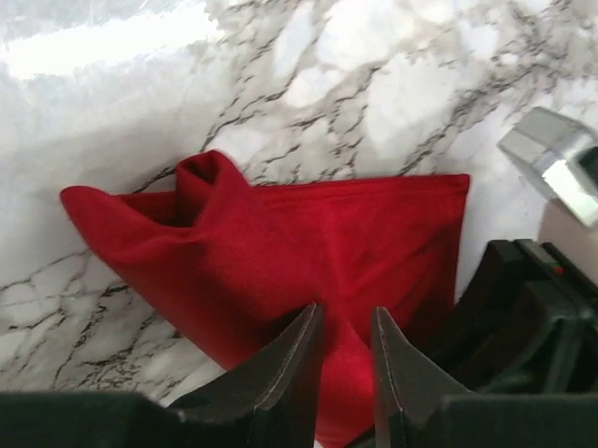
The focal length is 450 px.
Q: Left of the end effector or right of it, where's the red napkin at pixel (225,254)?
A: Left
